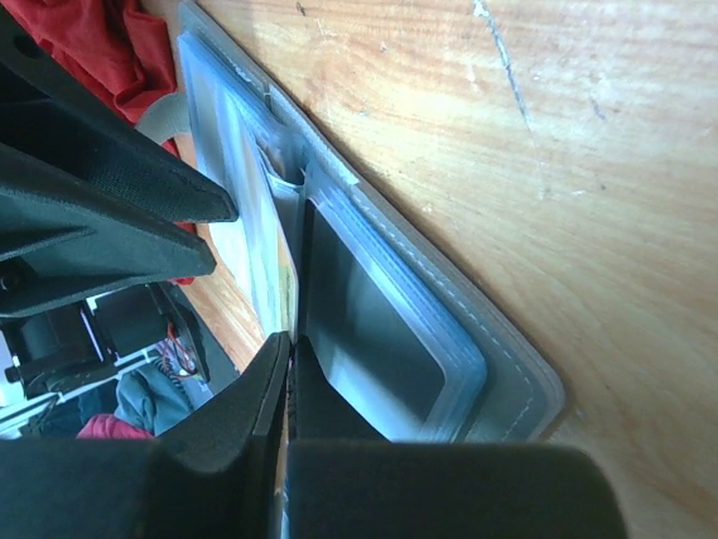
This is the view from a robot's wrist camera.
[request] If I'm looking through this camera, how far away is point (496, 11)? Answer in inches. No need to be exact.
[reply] 3
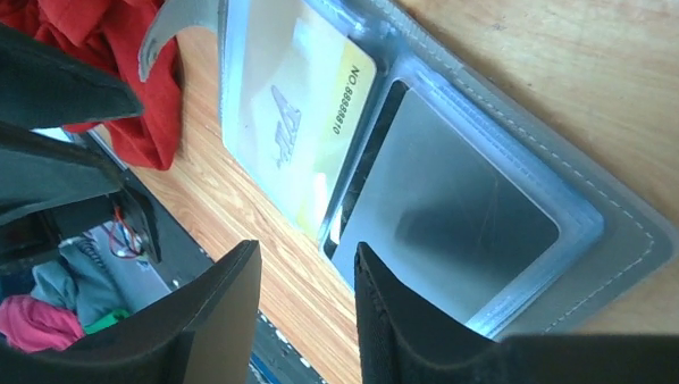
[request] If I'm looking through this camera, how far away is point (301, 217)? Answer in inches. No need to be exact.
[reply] 7
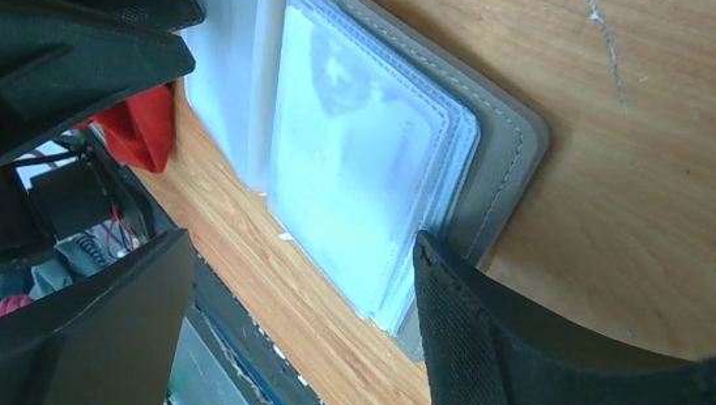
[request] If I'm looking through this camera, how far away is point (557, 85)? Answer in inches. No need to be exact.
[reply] 4
